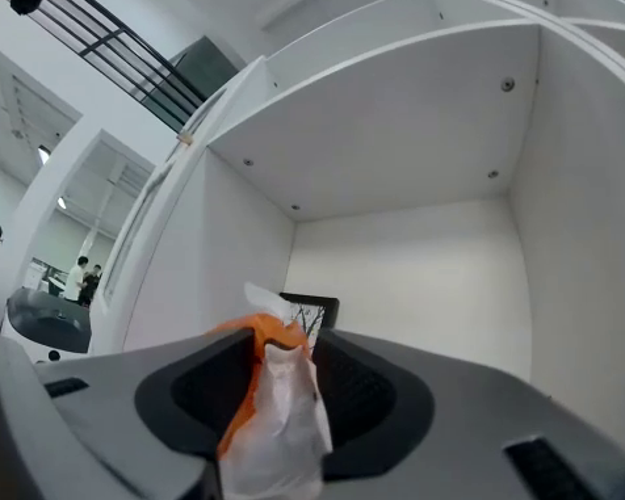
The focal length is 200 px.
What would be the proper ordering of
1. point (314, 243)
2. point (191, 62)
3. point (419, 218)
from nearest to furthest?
point (419, 218)
point (314, 243)
point (191, 62)

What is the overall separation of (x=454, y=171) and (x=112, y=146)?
228.8cm

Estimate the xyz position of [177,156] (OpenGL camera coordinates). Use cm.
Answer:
(-20.1, 13.8, -23.7)

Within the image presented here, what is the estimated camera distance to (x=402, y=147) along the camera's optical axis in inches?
7.94

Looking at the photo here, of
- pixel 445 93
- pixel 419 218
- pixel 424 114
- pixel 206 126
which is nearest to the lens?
pixel 445 93

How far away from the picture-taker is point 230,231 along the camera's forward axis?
0.853ft

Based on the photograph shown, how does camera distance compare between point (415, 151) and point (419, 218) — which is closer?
point (415, 151)

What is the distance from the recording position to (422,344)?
231 mm

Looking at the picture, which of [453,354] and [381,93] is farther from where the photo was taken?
[453,354]

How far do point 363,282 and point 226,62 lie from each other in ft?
13.324

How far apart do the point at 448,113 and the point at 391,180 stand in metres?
0.114

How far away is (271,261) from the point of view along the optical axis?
1.086 feet

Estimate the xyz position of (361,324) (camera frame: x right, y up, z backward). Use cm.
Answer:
(7.1, -10.7, -27.7)

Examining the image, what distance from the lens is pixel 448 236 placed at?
25.9 centimetres

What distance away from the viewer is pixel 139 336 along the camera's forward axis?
0.152 metres

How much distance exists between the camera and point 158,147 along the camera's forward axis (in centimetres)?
135.8

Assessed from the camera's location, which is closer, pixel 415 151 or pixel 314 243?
pixel 415 151

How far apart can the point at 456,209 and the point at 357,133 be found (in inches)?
7.58

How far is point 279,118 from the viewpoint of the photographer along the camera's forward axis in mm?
186

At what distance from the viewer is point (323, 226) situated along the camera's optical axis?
37.0 cm

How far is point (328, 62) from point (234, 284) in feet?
1.586

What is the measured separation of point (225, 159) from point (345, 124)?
0.175m

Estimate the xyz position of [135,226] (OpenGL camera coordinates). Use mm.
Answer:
(-319, 36, -277)
